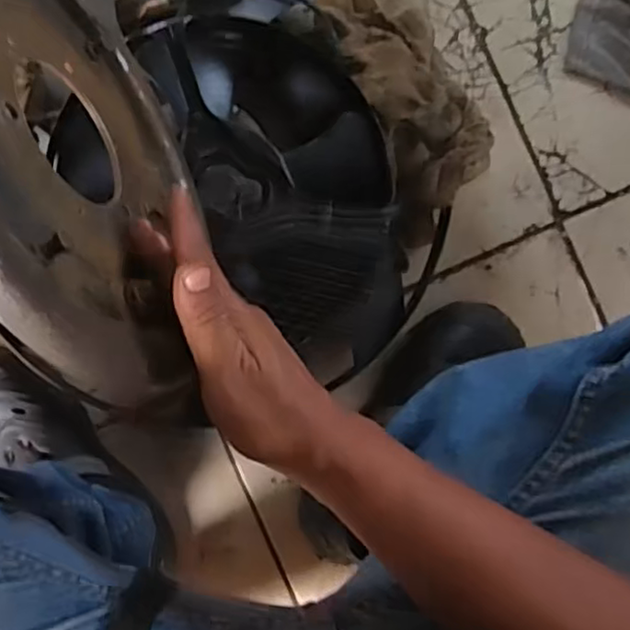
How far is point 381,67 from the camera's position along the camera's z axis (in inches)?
21.76

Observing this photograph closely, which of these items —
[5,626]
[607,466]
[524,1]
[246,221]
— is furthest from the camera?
[524,1]

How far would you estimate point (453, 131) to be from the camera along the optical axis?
0.60m

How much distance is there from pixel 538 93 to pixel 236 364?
1.691 ft

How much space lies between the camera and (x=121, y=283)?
0.34m

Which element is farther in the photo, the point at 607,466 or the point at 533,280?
the point at 533,280

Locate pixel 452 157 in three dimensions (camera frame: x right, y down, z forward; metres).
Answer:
(0.118, -0.144, 0.604)

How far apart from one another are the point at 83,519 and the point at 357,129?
1.240ft

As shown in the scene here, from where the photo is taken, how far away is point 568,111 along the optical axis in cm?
68.8

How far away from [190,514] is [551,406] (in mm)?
407

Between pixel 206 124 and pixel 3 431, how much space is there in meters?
0.33

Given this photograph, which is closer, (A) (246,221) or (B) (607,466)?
(B) (607,466)

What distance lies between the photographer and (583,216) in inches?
27.83

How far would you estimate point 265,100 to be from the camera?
58.3cm

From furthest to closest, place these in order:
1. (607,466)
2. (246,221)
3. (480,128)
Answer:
(480,128) > (246,221) > (607,466)

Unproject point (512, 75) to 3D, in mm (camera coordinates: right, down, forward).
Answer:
(192, -243, 677)

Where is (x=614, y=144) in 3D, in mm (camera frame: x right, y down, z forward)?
(292, -174, 699)

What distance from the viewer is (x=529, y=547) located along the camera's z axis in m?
0.31

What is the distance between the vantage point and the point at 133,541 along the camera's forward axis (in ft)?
1.76

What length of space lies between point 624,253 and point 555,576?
48.8 cm

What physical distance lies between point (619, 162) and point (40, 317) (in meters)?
0.63

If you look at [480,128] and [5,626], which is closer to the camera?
[5,626]

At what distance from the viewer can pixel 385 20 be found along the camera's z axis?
23.04 inches
